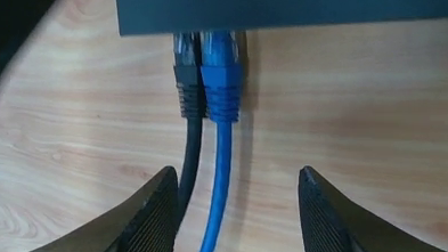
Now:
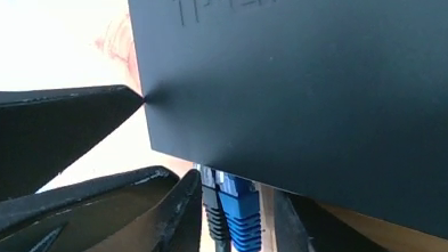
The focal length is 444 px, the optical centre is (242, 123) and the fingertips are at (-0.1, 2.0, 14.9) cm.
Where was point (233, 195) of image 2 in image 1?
[219, 66]
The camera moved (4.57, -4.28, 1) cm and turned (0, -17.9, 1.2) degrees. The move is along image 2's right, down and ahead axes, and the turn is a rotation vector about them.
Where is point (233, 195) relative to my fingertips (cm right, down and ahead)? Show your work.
In image 1: (219, 66)
Lens distortion: small
Corrected for the turn = (219, 66) rotated by (0, 17.9, -1.2) degrees = (359, 63)
Shift in y = 63 - 195 = -132 px
Pixels from centre = 63 - 123 = -60 px
Depth = (focal length × move down - pixels from centre × move ahead) / shift = (444 × (-4.28) - (-60) × 1) / (-132) = (-1900.32 - (-60)) / (-132) = -1840.32 / (-132) = 13.9 cm
Right of the camera = (x - centre x) × depth / focal length = (233 - 242) × 13.9 / 444 = -0.3 cm
Down from the camera = (y - centre y) × depth / focal length = (195 - 123) × 13.9 / 444 = 2.3 cm
From the fingertips = (right, down, depth) - fingertips = (-0.3, 2.3, 13.9) - (-0.1, 2.0, 14.9) = (-0.2, 0.3, -1.0) cm
Between the fingers? yes
